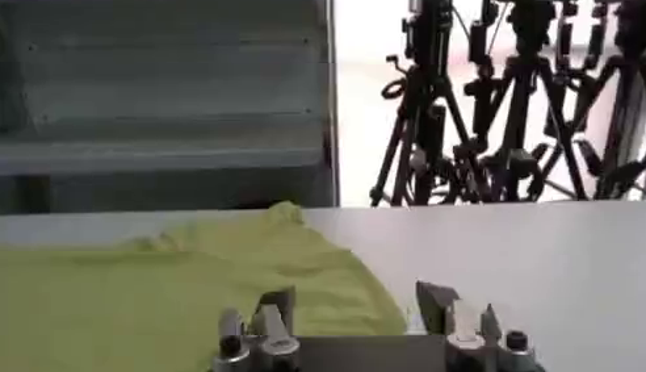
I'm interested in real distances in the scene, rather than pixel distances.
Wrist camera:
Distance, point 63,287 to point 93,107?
110.0 centimetres
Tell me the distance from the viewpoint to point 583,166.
127.2 centimetres
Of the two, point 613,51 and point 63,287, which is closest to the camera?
Point 63,287
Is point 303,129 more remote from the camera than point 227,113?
No
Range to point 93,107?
132.7 centimetres
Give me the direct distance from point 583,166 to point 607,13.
42.6 centimetres
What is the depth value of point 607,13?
115.4 centimetres
